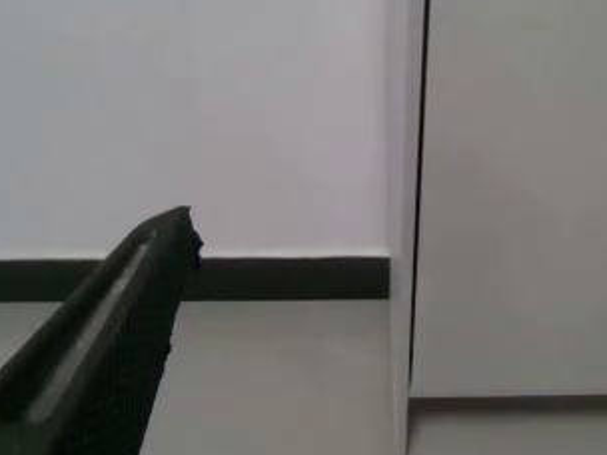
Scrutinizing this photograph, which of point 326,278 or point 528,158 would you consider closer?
point 528,158

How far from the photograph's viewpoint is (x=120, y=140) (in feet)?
1.856

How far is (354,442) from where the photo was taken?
0.537 metres

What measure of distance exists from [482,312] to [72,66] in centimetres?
36.4

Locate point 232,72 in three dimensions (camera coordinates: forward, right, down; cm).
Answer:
(52.3, -5.4, -12.0)

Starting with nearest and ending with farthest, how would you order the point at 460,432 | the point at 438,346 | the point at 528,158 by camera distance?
the point at 528,158
the point at 438,346
the point at 460,432

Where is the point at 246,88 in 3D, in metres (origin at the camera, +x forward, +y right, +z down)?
(0.530, -0.044, -0.109)

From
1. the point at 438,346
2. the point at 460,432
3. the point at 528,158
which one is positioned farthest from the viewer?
the point at 460,432

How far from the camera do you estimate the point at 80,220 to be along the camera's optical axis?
613 mm

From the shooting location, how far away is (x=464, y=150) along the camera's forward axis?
0.322m

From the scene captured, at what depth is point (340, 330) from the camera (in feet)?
2.038

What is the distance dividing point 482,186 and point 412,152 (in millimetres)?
42

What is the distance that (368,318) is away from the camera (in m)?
0.628

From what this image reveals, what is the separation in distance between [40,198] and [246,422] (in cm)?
26.6

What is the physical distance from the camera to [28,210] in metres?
0.611

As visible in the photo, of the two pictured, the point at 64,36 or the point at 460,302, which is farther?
the point at 64,36

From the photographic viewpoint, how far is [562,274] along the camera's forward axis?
0.371 metres

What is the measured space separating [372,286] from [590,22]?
38.6 centimetres

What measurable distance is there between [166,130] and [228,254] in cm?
13.2

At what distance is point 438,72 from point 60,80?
0.349 m

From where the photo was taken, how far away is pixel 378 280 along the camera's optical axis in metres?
0.628

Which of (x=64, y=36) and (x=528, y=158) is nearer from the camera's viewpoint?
(x=528, y=158)

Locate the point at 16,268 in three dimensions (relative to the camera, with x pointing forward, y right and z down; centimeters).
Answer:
(64.1, -26.4, 3.9)
